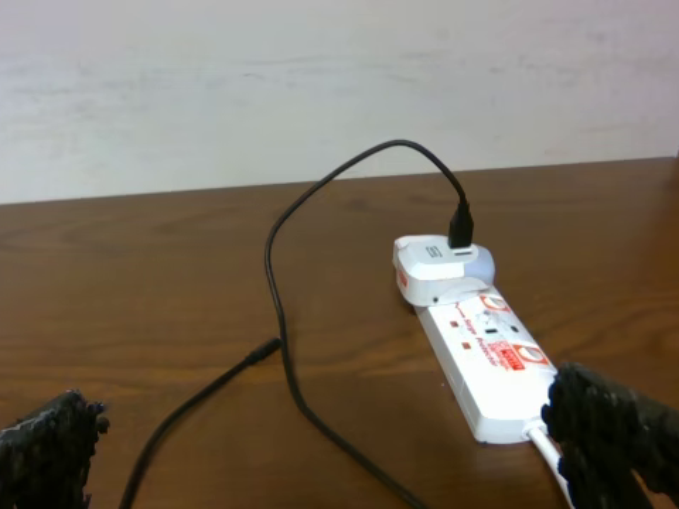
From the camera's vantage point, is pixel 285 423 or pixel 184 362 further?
pixel 184 362

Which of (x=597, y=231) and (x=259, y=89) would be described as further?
(x=259, y=89)

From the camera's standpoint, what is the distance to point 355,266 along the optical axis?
435 mm

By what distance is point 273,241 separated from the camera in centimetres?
47.6

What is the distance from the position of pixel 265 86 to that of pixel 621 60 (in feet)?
1.439

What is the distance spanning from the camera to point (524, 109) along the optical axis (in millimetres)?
603

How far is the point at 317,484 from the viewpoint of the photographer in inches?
9.86

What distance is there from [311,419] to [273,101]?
399 mm

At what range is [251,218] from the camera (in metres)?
0.520

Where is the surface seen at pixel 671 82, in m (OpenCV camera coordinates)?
(0.418, -0.218, 0.611)

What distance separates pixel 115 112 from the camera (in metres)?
0.531

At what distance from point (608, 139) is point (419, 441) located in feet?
1.798

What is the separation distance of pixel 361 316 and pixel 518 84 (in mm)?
393

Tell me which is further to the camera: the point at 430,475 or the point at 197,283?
the point at 197,283

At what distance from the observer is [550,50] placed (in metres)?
0.570

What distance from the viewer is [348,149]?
0.598m

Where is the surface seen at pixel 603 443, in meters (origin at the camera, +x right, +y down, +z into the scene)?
(0.044, 0.032, 0.081)

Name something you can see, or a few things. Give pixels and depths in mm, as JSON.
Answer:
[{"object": "table", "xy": [180, 311], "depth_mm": 377}, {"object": "socket", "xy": [492, 365], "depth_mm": 294}]
